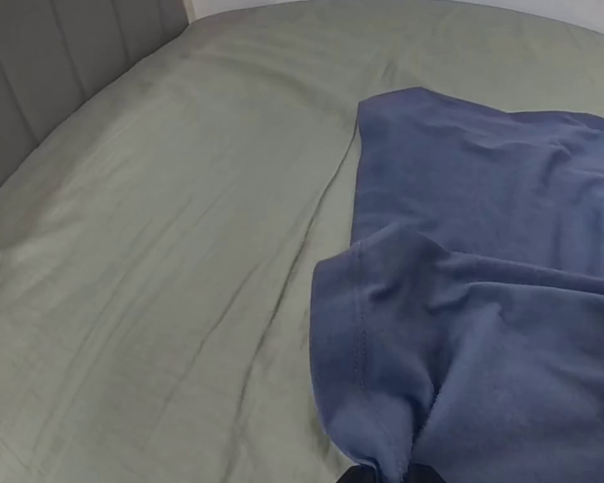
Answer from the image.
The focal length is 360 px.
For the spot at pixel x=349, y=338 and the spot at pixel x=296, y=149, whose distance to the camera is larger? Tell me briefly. The spot at pixel x=296, y=149 is further away.
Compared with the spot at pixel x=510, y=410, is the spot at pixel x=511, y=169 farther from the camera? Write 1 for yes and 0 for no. 1
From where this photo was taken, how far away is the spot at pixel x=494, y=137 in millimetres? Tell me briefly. The camera is 265mm from the spot at pixel x=494, y=137.
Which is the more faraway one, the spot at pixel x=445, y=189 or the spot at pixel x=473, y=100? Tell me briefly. The spot at pixel x=473, y=100 is farther.
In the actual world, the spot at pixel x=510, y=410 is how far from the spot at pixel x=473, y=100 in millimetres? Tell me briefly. Somewhere around 329mm.
